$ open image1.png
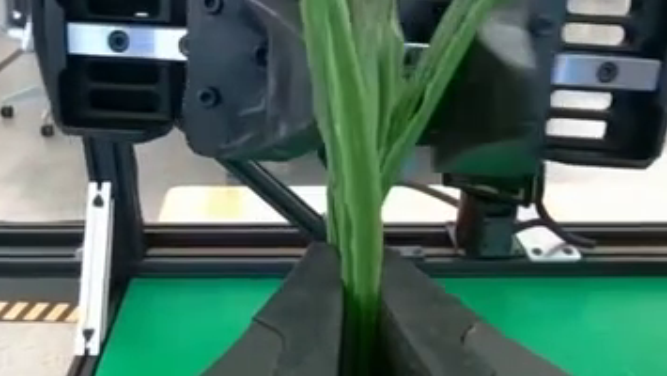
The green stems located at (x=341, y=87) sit 9.5 centimetres from the camera.
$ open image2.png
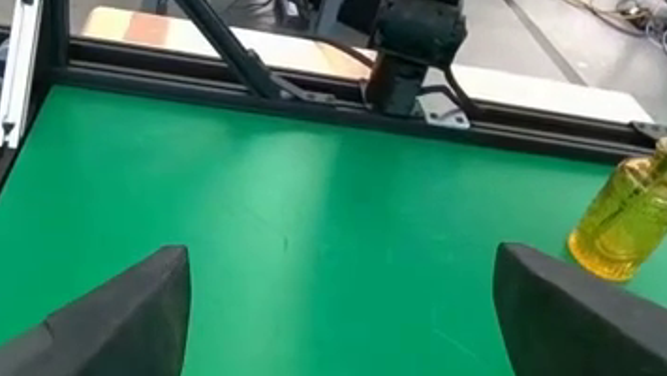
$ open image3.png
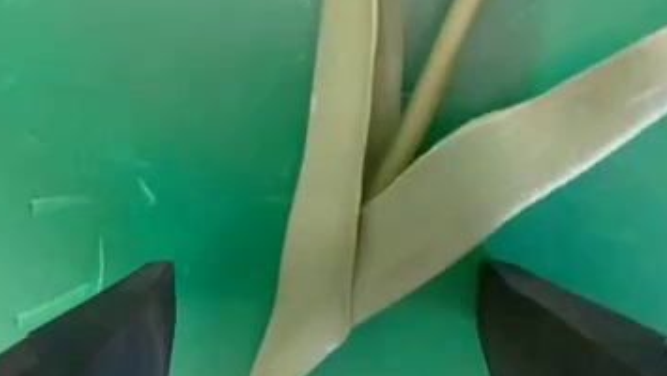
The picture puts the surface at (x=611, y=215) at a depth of 11.1 centimetres.
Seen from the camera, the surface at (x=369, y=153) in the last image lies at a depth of 10.8 centimetres.
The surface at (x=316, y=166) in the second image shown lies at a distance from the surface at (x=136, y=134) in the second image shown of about 17.5 centimetres.
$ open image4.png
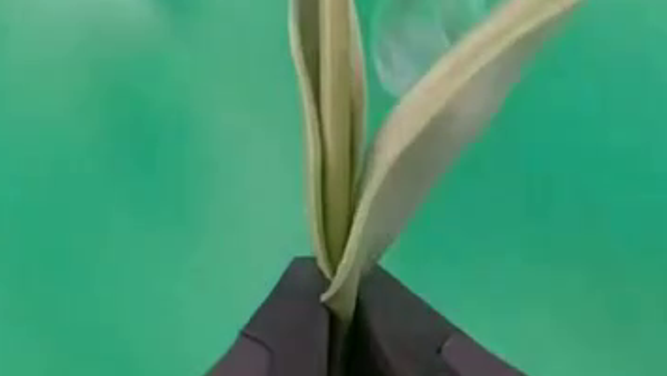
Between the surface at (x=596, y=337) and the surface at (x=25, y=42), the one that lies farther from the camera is the surface at (x=25, y=42).
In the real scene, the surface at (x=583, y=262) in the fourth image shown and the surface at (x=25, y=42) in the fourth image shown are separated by 37.4 centimetres, point to point.
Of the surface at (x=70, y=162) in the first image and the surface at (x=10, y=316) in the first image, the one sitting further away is the surface at (x=70, y=162) in the first image.
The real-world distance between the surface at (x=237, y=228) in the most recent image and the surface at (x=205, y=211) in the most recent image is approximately 2.2 centimetres.
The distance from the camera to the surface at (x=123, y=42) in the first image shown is 16.3 centimetres.
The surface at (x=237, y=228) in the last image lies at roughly 33.0 centimetres from the camera.
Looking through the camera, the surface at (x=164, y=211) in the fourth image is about 33.6 centimetres away.
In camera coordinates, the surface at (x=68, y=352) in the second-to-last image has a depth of 6.5 centimetres.
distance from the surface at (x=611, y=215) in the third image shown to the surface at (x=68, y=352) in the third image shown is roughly 9.1 centimetres
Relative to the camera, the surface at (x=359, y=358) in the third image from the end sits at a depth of 44.2 centimetres.
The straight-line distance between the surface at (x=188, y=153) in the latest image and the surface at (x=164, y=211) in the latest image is 4.0 centimetres.
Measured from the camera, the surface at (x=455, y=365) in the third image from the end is 46.0 centimetres away.
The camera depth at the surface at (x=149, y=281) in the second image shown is 8.7 centimetres.
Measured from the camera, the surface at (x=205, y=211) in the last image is 33.6 centimetres away.
